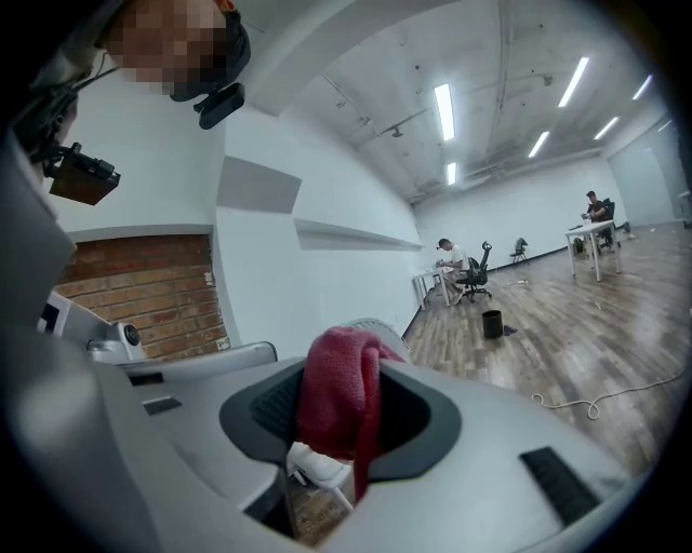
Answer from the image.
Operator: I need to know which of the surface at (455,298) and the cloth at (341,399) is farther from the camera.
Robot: The surface at (455,298).
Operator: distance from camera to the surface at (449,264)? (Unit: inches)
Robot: About 108 inches.
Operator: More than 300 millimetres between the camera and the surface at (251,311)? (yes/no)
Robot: Yes.
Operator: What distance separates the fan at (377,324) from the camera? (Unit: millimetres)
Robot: About 176 millimetres.
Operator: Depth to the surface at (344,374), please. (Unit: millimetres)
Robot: About 71 millimetres.
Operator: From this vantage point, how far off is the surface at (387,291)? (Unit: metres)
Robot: About 2.06 metres.
